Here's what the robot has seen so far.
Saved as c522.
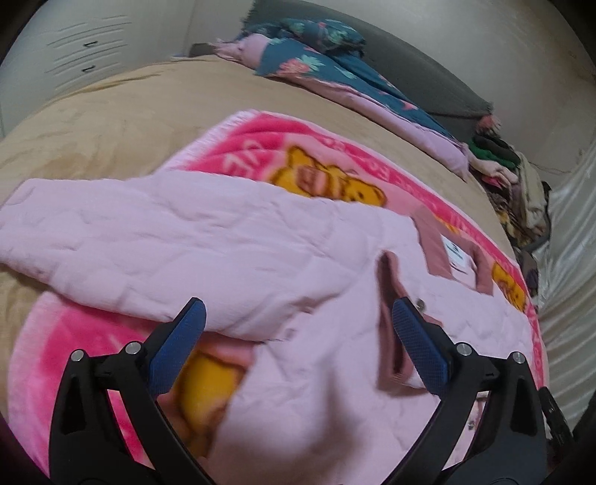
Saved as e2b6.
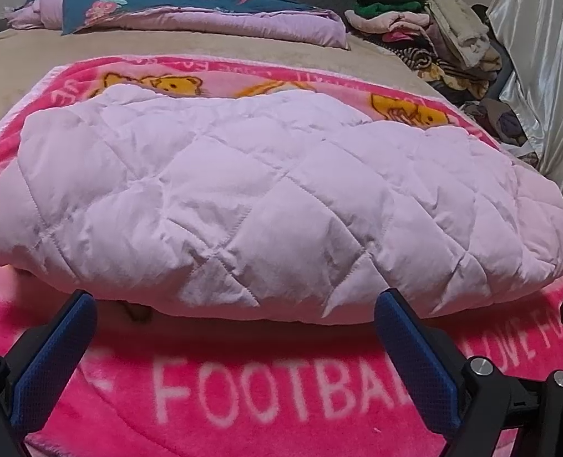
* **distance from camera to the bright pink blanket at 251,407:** 210 millimeters.
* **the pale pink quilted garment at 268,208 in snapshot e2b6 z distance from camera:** 207 millimeters.
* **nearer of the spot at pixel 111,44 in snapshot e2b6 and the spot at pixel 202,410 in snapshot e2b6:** The spot at pixel 202,410 in snapshot e2b6.
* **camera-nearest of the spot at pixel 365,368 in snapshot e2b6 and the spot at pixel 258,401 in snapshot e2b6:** The spot at pixel 258,401 in snapshot e2b6.
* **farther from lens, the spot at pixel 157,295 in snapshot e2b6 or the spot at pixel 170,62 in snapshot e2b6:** The spot at pixel 170,62 in snapshot e2b6.
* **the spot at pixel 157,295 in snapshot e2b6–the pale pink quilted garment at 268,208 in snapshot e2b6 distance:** 85 millimeters.
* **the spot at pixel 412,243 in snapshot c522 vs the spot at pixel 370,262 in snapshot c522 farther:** The spot at pixel 412,243 in snapshot c522.
